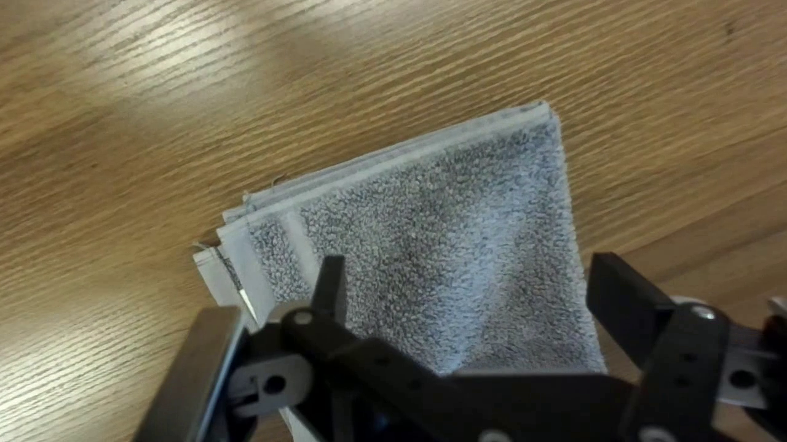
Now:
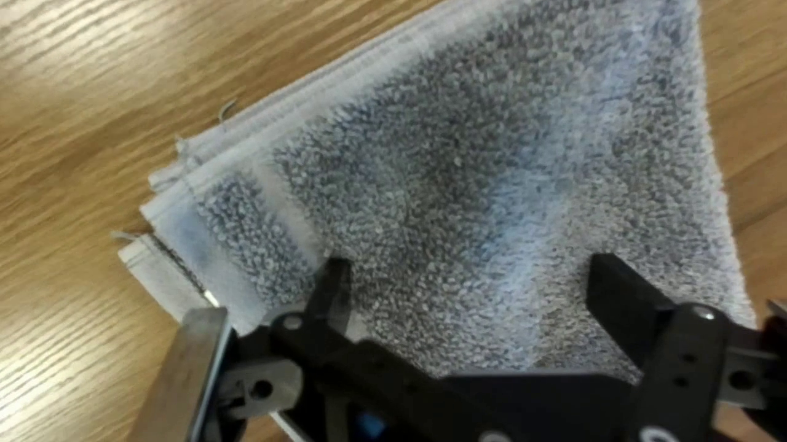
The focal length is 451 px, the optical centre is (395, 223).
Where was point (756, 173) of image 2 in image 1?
[744, 208]
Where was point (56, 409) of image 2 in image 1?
hidden
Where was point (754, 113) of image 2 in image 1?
[741, 164]
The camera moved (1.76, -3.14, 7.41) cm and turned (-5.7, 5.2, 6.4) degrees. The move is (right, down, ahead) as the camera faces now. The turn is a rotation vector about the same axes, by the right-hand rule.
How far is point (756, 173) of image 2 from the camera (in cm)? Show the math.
In image 1: (744, 208)
Lens distortion: small
Corrected for the turn = (744, 208) rotated by (5.7, -5.2, -6.4) degrees = (680, 130)
Parallax in x = 680 − 756 = -76 px
Pixels from centre = 680 − 395 = 285 px
Depth = (focal length × move right − pixels from centre × move ahead) ÷ parallax = (451 × 1.76 − 285 × 7.41) ÷ (-76) = (793.76 − 2111.85) ÷ (-76) = -1318.09 ÷ (-76) = 17.3 cm
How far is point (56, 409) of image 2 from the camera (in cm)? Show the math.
In image 1: hidden, so can't triangulate
Estimated depth ≈ 16.8 cm
